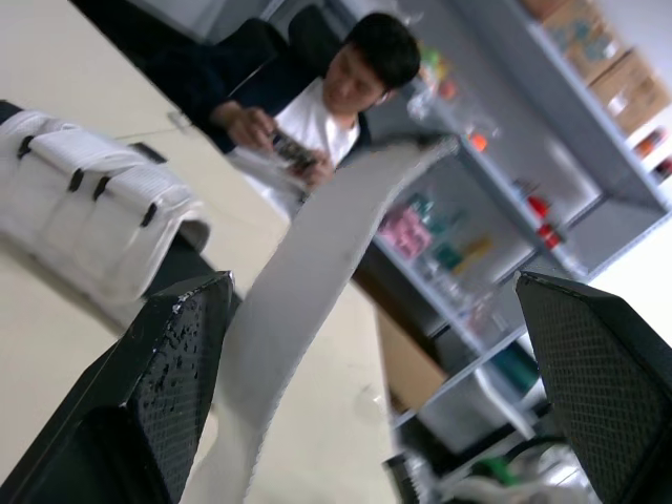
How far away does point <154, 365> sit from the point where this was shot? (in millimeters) 62
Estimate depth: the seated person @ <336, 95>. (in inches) 39.6
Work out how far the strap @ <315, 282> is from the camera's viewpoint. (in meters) 0.080
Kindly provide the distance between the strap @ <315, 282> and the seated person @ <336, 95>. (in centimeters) 100.5
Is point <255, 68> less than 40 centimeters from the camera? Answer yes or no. No.
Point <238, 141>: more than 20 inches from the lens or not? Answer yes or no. Yes.
